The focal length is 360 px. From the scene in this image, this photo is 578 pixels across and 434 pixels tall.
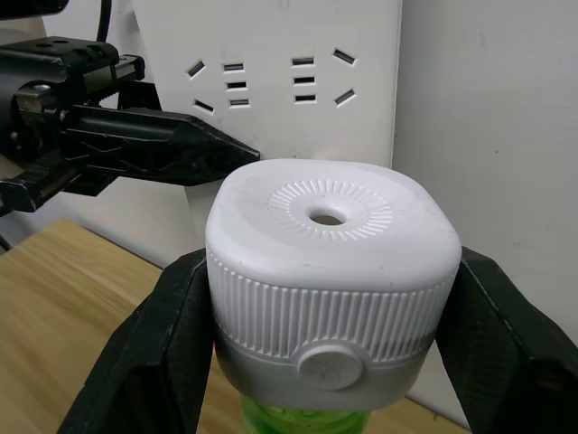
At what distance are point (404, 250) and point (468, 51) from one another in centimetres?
9.9

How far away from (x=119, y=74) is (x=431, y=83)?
136mm

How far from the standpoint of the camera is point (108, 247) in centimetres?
48.1

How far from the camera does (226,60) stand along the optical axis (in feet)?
0.389

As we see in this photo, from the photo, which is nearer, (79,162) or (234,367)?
(234,367)

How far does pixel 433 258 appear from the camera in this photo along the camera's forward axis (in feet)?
0.224

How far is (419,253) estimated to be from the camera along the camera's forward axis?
69mm

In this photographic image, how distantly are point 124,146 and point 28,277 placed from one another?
44.9cm

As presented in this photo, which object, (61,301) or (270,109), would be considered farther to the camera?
(61,301)

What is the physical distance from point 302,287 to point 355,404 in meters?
0.035

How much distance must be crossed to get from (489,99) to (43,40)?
18.2 cm

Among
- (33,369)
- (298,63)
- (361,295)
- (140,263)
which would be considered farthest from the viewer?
(140,263)

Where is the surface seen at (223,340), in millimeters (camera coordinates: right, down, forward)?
(-15, 27, 78)

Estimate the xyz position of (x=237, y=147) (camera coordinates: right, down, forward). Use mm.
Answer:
(-20, -25, 130)

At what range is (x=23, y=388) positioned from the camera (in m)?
0.342

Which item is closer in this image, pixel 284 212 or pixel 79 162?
pixel 284 212

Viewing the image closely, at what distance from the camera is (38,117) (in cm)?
12.4

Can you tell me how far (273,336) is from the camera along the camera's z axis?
69mm

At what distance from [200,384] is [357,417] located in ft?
0.149

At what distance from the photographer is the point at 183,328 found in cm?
6.5

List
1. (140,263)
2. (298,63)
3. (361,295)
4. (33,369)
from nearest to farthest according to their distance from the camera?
(361,295), (298,63), (33,369), (140,263)

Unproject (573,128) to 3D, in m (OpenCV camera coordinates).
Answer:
(0.104, -0.033, 0.128)

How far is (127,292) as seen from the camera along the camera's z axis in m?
0.414
